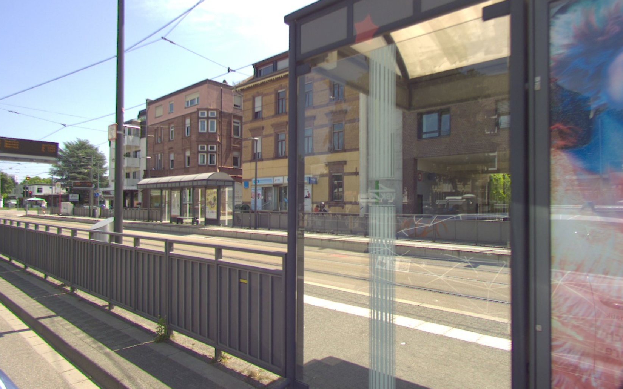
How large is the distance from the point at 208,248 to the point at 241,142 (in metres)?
30.7

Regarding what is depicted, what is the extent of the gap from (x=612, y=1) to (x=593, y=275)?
925 centimetres

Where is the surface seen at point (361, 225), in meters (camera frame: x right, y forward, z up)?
(2.03, 15.42, -1.25)

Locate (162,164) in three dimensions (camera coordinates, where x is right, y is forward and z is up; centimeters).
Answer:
(-1834, 4575, 365)

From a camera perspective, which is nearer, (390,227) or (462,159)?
(390,227)

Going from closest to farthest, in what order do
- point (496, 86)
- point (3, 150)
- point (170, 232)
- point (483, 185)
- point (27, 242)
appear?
point (496, 86), point (27, 242), point (3, 150), point (170, 232), point (483, 185)

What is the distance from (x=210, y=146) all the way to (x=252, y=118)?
7.38 meters

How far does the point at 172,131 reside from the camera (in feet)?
147

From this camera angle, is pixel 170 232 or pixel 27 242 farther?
pixel 170 232

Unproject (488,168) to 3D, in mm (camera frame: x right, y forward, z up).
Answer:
(12492, 27138, 1809)

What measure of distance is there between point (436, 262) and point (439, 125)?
48.9 feet

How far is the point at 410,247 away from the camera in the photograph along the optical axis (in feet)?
38.2

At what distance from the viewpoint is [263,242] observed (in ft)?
51.1

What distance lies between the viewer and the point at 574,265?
29.4 ft

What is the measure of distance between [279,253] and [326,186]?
17076mm

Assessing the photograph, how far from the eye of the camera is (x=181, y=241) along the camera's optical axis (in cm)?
1607

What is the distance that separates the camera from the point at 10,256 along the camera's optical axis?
8009mm

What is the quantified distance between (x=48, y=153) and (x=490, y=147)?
2077 cm

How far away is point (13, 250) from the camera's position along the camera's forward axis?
795 centimetres

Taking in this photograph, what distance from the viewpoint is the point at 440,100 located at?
3755 millimetres

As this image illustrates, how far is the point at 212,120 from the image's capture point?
130 ft

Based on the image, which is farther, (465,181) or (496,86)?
(465,181)

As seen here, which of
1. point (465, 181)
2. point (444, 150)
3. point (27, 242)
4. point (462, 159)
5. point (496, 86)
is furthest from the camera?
point (465, 181)
